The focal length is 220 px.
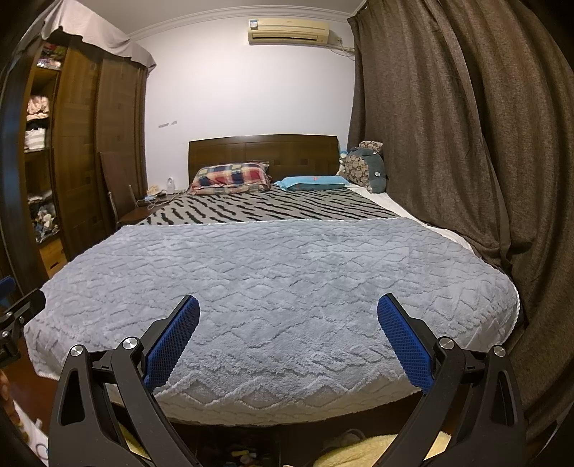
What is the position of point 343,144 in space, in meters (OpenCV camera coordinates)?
(0.593, -0.935, 2.075)

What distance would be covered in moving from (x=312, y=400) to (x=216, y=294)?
0.963 ft

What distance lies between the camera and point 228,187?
1.667 metres

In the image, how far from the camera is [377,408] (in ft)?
0.971

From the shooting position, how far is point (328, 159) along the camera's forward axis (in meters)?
2.040

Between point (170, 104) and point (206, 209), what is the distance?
1.450 meters

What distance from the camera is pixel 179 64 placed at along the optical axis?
62.65 inches

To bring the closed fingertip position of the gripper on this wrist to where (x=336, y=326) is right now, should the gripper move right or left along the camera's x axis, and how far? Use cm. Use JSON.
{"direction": "right", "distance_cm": 8.6}

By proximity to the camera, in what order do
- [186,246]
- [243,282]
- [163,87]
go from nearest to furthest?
[243,282] < [186,246] < [163,87]

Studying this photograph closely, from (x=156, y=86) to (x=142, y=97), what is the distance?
0.614 ft

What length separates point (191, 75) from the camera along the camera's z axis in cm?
166.3

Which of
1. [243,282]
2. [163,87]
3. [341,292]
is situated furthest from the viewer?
[163,87]

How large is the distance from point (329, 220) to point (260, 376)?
74.6 centimetres

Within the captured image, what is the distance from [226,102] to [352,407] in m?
2.328

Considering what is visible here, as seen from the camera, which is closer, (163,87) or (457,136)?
(457,136)

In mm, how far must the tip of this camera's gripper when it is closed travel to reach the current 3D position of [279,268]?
431

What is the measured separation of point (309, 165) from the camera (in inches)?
80.16

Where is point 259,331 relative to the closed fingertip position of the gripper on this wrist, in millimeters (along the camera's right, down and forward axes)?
(-46, 124, 221)

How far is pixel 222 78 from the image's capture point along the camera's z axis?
5.659ft

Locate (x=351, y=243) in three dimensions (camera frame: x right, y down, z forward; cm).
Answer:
(21.7, 2.1, 70.8)

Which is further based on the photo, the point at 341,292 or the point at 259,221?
the point at 259,221

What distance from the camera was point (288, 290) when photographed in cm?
46.6

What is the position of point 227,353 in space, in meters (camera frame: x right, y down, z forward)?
(-0.093, 0.185, 0.306)

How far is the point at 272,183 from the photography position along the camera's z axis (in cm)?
201.1

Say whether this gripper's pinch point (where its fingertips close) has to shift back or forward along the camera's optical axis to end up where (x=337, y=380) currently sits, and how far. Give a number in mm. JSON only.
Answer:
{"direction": "forward", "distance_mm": 156}

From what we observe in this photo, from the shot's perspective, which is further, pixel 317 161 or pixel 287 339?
pixel 317 161

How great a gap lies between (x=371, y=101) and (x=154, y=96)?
7.134 ft
